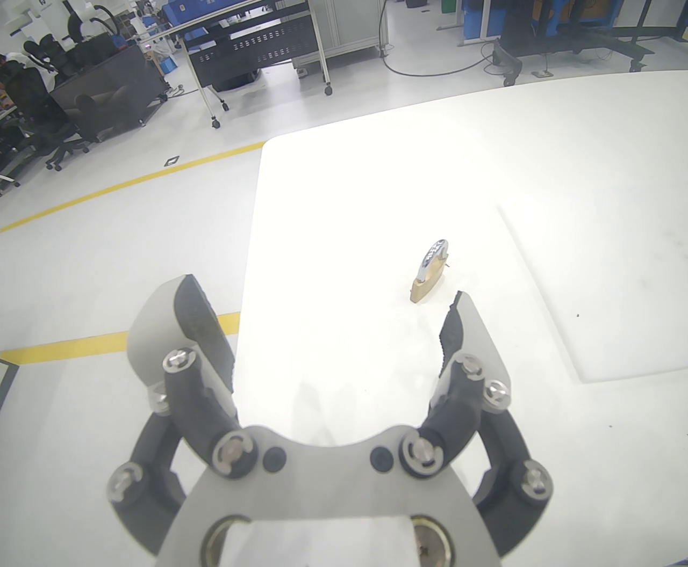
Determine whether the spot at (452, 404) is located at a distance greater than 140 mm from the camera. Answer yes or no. No
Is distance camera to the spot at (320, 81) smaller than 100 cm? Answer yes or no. No
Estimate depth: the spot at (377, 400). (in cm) 21.4 cm
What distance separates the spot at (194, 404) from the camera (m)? 0.068 m
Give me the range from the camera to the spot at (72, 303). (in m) 1.453 m
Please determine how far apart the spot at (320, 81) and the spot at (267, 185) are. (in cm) 287.2 cm
